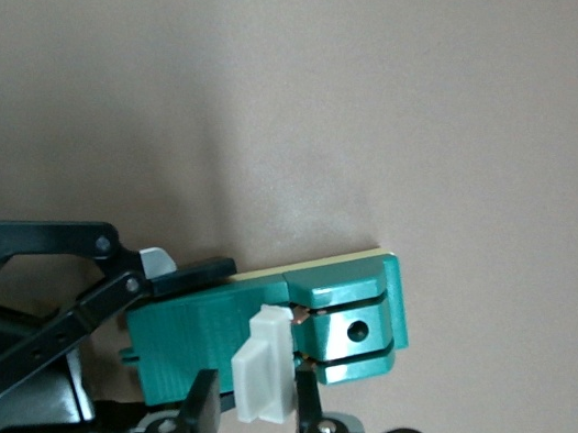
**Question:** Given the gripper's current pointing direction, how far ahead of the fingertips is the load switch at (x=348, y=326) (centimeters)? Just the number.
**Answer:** 0.9

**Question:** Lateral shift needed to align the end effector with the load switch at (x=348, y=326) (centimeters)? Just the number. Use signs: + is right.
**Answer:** +3.8

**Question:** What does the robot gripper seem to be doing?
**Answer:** It seems to be grasping or positioning a teal device that has a white protruding part.

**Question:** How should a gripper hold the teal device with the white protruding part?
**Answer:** Grip it firmly by the sides of its teal body, keeping clear of the exposed copper-coloured metal.

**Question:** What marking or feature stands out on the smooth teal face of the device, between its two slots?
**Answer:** There is a dark round hole in the teal face.

